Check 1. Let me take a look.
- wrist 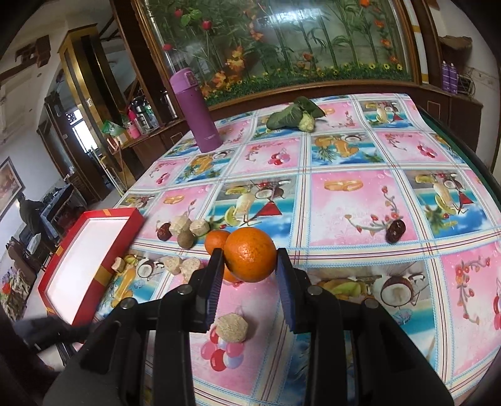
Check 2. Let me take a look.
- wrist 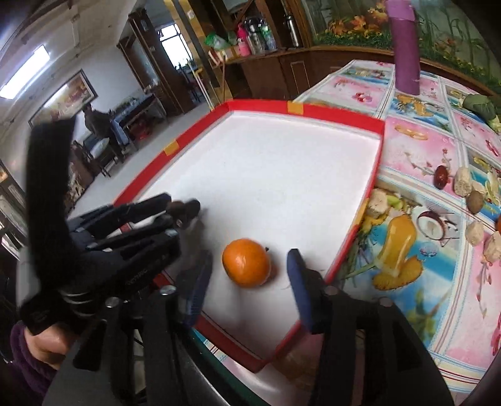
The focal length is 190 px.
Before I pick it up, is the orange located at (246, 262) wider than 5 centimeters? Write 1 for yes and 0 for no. 0
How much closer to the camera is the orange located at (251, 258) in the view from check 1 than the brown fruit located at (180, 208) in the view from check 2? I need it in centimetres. 5.4 centimeters
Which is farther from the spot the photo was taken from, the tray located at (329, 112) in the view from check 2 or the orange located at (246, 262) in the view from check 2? the tray
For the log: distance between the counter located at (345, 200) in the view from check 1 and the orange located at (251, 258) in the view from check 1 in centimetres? 16.3 centimeters
